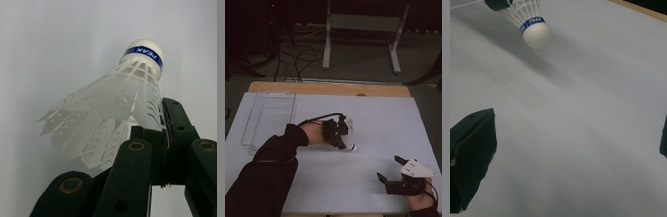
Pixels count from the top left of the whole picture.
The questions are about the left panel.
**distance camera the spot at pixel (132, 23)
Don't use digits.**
eighteen centimetres

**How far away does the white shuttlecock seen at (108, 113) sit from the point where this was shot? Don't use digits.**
twelve centimetres

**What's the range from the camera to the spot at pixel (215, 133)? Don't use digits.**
sixteen centimetres

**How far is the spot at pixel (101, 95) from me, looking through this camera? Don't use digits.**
thirteen centimetres

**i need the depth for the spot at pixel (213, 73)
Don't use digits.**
seventeen centimetres

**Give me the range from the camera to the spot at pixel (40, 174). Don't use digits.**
eighteen centimetres

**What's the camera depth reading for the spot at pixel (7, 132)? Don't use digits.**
eighteen centimetres

